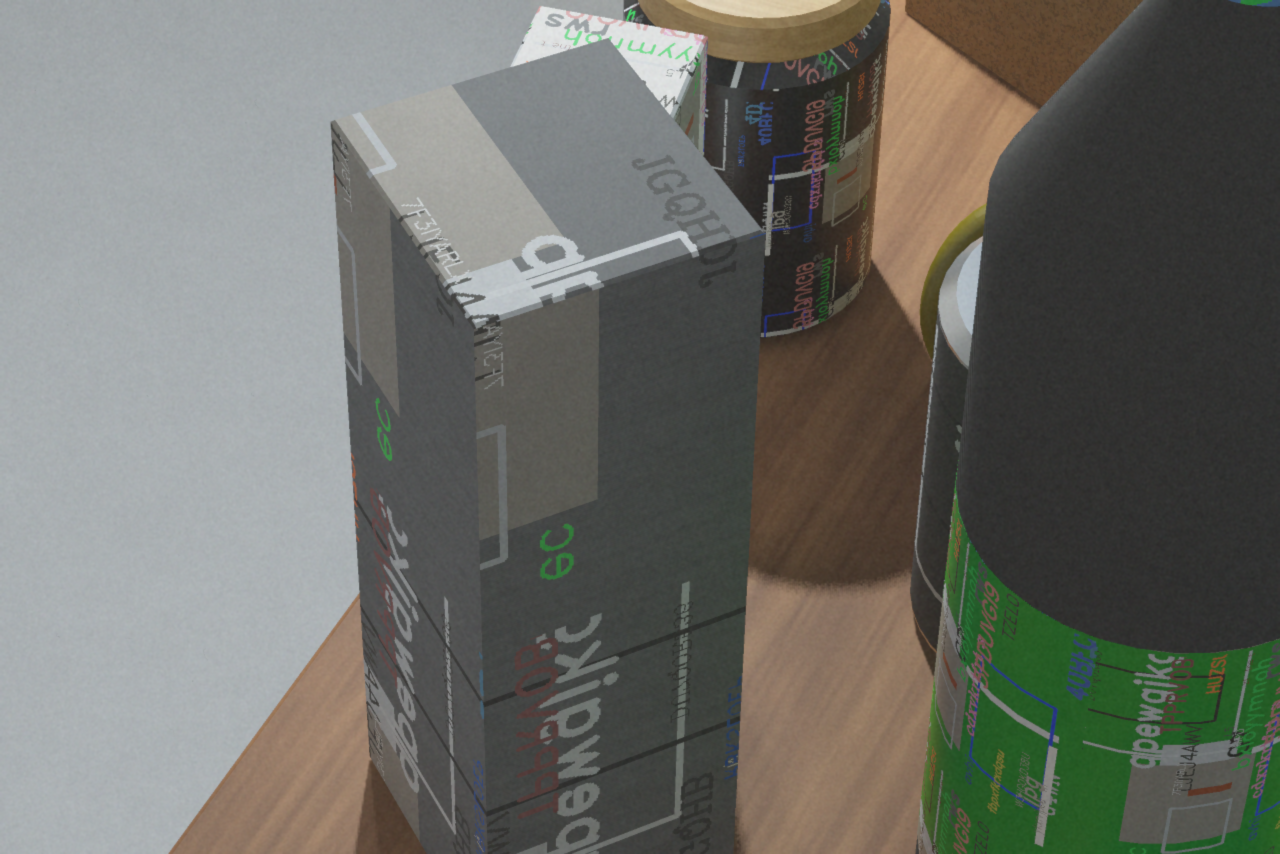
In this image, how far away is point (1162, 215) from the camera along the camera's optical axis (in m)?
0.641

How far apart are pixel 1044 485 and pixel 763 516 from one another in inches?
10.30

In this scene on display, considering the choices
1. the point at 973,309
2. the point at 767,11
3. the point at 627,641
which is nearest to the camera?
the point at 627,641

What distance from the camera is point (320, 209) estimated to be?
214.2 centimetres

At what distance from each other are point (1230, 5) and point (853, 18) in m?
0.304

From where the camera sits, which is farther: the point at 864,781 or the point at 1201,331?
the point at 864,781

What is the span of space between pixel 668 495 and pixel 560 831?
0.103 metres

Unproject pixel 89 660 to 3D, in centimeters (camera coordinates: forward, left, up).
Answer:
(187.4, 29.6, -12.6)

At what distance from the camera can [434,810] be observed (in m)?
0.836

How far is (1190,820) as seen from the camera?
73.7cm

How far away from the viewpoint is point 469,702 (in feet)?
2.553

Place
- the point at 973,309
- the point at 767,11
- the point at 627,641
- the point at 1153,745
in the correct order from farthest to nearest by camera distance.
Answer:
the point at 767,11 > the point at 973,309 > the point at 627,641 > the point at 1153,745

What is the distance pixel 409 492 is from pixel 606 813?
9.9 cm

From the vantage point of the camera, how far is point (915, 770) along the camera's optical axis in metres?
0.879

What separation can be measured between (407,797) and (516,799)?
0.067 m

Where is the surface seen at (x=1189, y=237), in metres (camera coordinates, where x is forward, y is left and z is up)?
(0.640, -0.101, 0.035)

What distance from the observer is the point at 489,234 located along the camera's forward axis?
709 mm

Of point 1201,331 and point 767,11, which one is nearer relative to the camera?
point 1201,331

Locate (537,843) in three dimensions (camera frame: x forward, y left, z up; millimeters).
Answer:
(811, 24, -97)

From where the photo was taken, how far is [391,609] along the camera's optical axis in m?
0.814

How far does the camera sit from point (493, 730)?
30.54 inches

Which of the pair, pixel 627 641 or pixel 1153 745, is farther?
pixel 627 641

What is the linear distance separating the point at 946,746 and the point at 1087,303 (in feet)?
0.489
